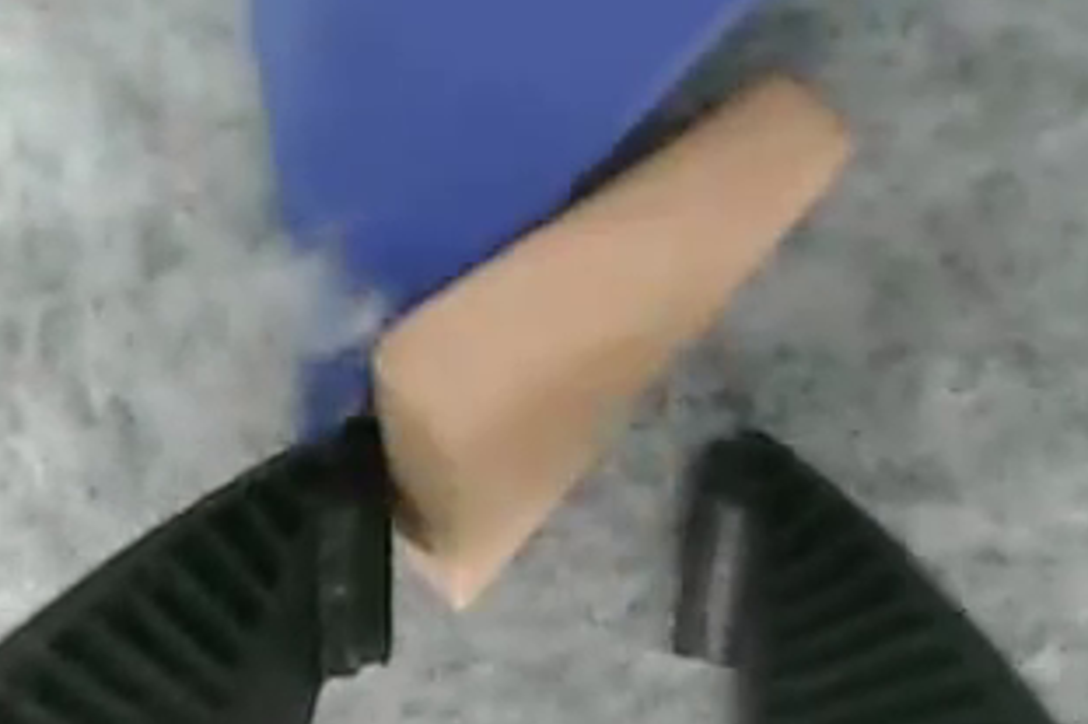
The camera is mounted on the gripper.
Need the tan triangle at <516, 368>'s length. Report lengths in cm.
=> 4.0 cm
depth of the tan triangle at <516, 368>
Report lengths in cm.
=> 10.7 cm
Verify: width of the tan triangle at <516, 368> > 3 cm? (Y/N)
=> N
